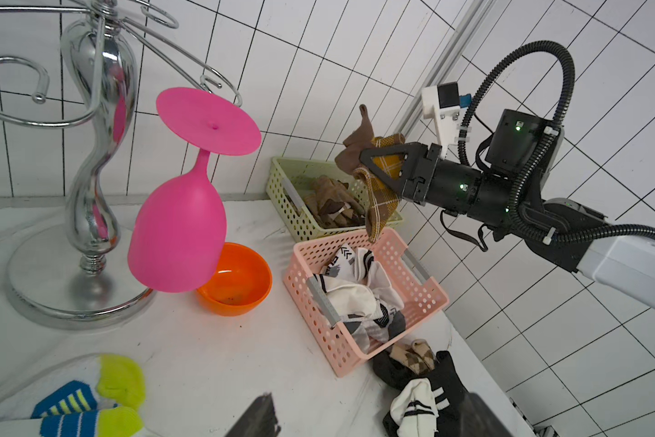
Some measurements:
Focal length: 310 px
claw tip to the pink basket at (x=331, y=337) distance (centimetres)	39.4
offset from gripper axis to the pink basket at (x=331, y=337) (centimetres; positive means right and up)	(-4.0, -26.0)
